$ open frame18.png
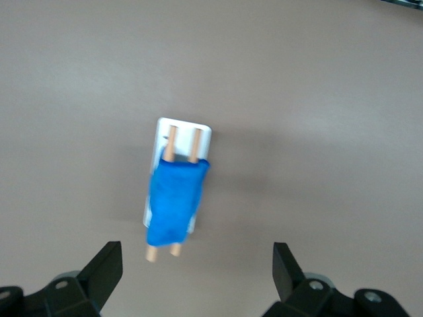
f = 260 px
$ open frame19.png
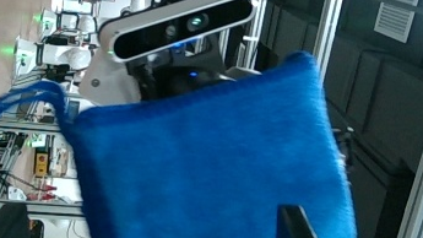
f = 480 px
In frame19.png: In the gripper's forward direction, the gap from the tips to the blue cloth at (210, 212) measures 3.3 centimeters.
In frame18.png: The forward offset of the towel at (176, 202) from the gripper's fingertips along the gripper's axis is 27.3 centimeters.
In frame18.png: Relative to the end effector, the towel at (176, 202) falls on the left.
